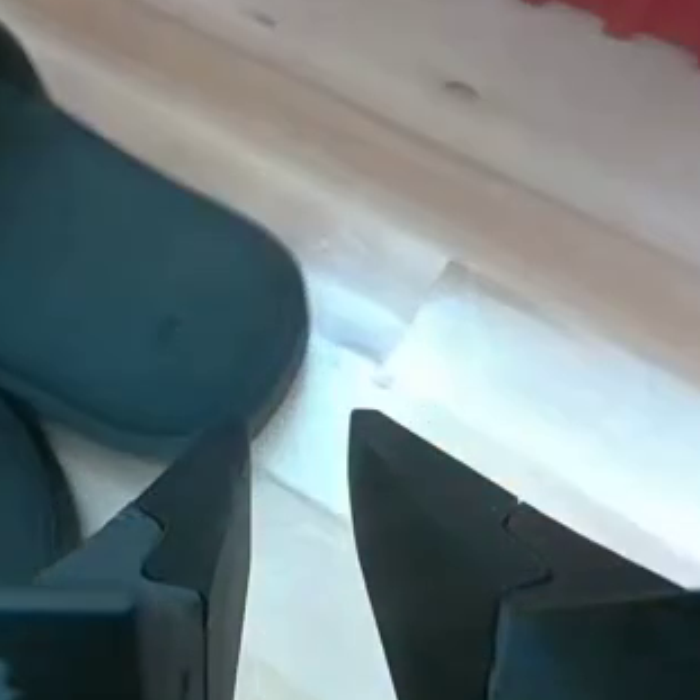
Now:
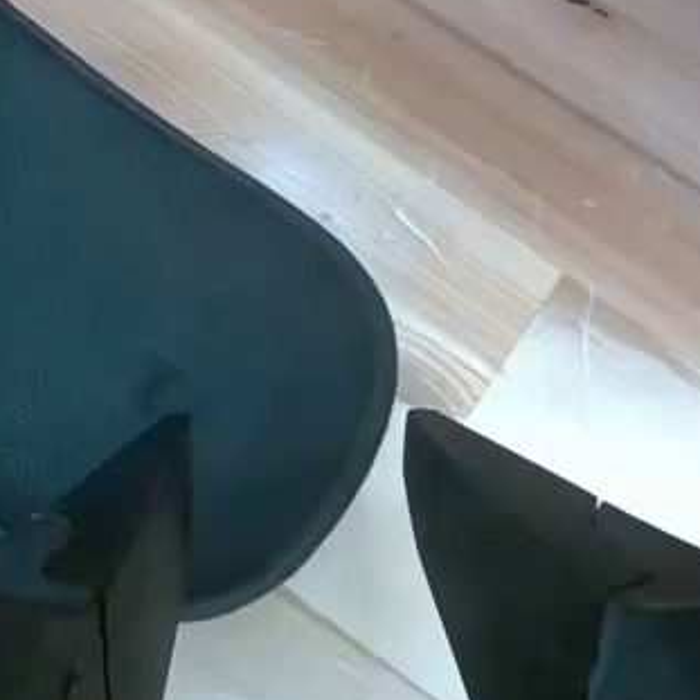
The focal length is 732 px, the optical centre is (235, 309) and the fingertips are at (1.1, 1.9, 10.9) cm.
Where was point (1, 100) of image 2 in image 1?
[76, 178]
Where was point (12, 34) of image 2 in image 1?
[81, 137]
